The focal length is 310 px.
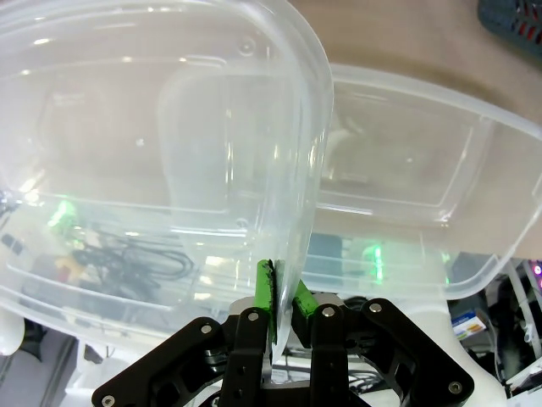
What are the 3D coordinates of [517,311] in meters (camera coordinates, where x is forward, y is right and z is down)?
(1.518, 1.666, 0.689)

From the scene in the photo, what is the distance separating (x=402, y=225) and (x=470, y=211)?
0.093 m

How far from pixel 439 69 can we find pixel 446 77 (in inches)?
0.46

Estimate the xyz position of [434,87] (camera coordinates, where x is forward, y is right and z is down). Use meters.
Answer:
(0.170, 0.105, -0.079)

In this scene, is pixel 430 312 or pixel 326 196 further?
pixel 430 312

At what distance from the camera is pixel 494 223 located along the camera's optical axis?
337mm

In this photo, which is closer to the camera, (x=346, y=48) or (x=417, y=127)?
(x=346, y=48)

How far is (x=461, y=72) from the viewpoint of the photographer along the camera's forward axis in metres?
0.232

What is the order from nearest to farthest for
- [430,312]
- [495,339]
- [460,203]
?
[460,203] < [430,312] < [495,339]

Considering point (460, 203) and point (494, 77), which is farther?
point (460, 203)

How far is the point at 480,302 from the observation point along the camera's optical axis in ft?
4.228

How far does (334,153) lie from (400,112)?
81 mm

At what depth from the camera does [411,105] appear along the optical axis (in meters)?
0.264

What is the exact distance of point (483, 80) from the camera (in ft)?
0.758

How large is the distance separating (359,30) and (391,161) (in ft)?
0.461

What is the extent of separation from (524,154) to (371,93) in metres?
0.208

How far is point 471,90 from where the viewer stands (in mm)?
241

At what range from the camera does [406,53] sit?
0.233 m

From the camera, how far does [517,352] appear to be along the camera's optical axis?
1.238 metres

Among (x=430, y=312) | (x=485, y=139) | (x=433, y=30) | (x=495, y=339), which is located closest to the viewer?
(x=433, y=30)

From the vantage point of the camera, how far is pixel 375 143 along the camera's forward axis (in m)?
0.297

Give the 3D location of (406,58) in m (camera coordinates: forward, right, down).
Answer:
(0.236, 0.121, -0.136)

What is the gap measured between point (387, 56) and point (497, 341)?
7.014 feet
